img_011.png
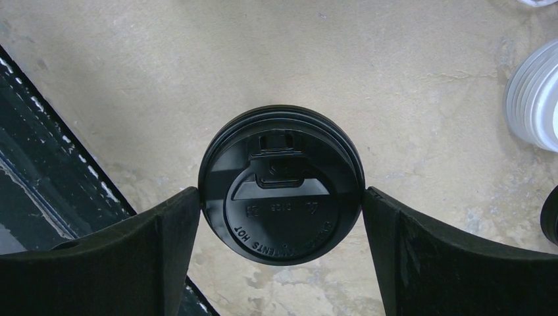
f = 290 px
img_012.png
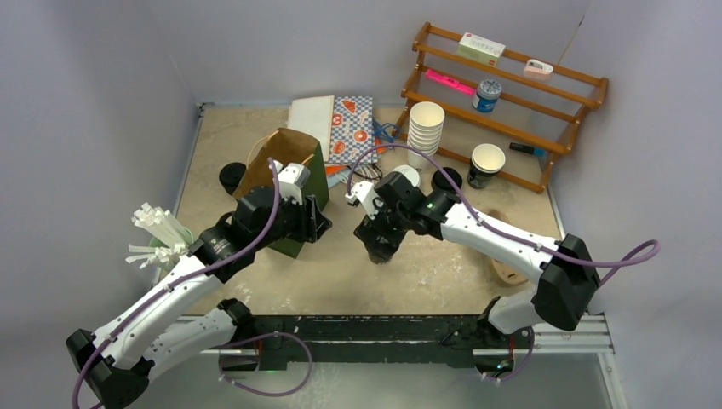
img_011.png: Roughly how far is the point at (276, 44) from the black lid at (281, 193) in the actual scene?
14.1 centimetres
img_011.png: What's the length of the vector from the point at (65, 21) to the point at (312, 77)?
20.3 centimetres
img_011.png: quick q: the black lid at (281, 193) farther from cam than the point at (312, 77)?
No
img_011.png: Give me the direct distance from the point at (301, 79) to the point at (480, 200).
20.8 centimetres
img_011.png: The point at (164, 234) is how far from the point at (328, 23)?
19.9 centimetres
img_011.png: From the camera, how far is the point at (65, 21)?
22.5 centimetres
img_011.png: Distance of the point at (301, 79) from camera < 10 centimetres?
No
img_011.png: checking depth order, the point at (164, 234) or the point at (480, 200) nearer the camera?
The point at (164, 234)
